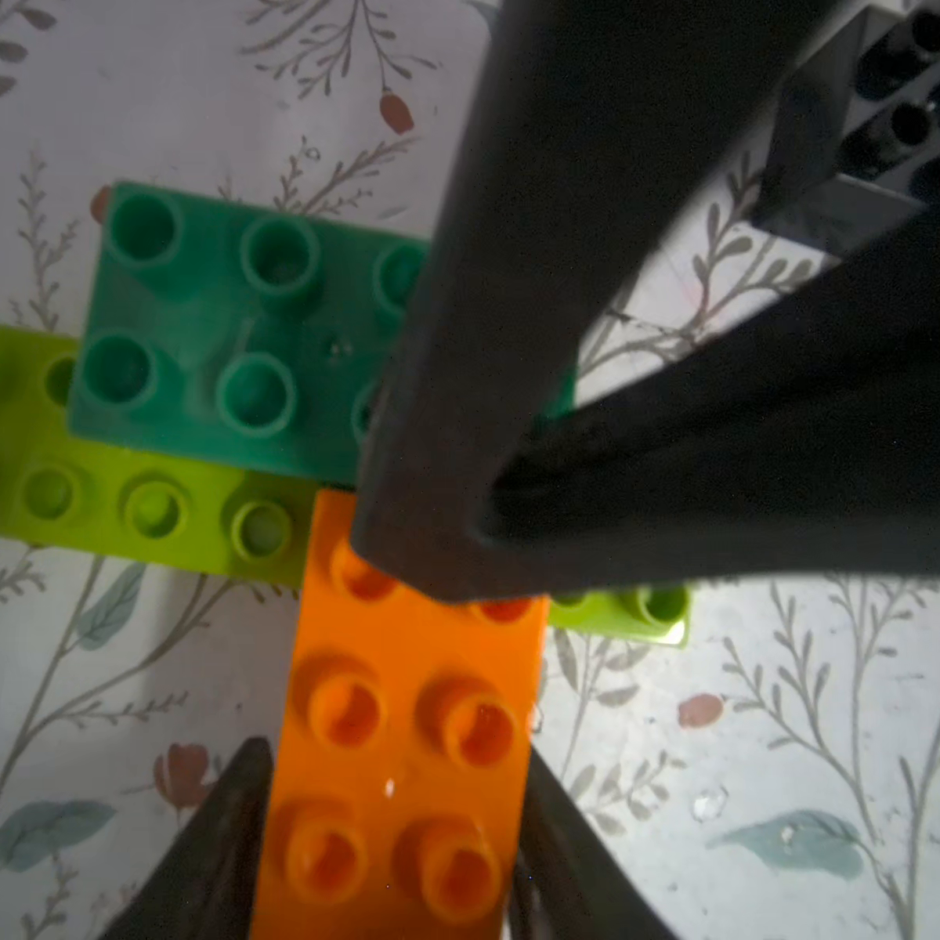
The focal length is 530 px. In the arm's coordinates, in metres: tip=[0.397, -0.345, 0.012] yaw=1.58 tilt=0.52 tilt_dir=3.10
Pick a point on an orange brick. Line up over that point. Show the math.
Orange brick: at (412, 732)
Where the gripper would land: (395, 762)
Gap right in the picture: about 0.001 m
Gap up in the picture: about 0.015 m
Picture right, in the arm's axes = (cos(yaw), sin(yaw)) = (cos(1.58), sin(1.58)) = (-0.009, 1.000)
Picture up, in the arm's axes = (-sin(yaw), cos(yaw)) = (-1.000, -0.009)
Move = gap right * picture right + gap up * picture up = 0.001 * (-0.009, 1.000) + 0.015 * (-1.000, -0.009) = (-0.015, 0.001) m
Goal = tip + move = (0.397, -0.345) + (-0.015, 0.001) = (0.382, -0.344) m
Distance to move = sqrt((-0.015)^2 + 0.001^2) = 0.015 m
Lined up already (within 0.02 m)? 0.015 < 0.02, so yes
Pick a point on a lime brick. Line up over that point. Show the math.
Lime brick: at (100, 497)
Where the gripper would land: (395, 762)
Gap right in the picture: about -0.048 m
Gap up in the picture: about 0.045 m
Picture right, in the arm's axes = (cos(yaw), sin(yaw)) = (cos(1.58), sin(1.58)) = (-0.009, 1.000)
Picture up, in the arm's axes = (-sin(yaw), cos(yaw)) = (-1.000, -0.009)
Move = gap right * picture right + gap up * picture up = -0.048 * (-0.009, 1.000) + 0.045 * (-1.000, -0.009) = (-0.045, -0.048) m
Goal = tip + move = (0.397, -0.345) + (-0.045, -0.048) = (0.352, -0.393) m
Distance to move = sqrt((-0.045)^2 + (-0.048)^2) = 0.066 m
Lined up already (within 0.02 m)? 0.066 >= 0.02, so no
